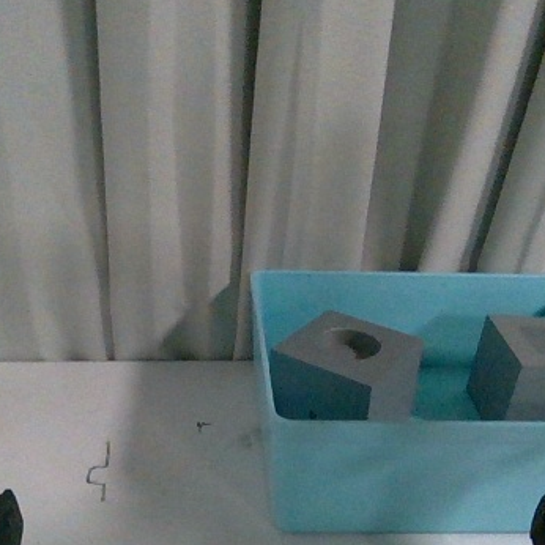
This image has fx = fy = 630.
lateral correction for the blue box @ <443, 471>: right
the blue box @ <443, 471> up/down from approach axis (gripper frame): 19.1 cm down
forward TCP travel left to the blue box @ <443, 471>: 24.0 cm
